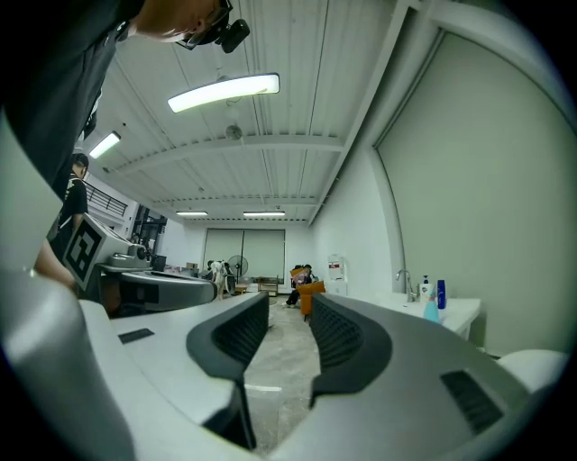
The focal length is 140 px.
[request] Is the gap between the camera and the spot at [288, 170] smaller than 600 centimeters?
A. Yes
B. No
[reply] A
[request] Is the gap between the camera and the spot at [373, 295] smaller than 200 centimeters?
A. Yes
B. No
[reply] A
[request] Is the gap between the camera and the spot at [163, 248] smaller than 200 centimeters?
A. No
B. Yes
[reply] A
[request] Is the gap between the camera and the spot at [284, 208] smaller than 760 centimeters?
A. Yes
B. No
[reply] A
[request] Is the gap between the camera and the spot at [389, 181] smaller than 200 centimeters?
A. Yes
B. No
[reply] A
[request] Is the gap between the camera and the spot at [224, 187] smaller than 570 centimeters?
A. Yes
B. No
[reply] A
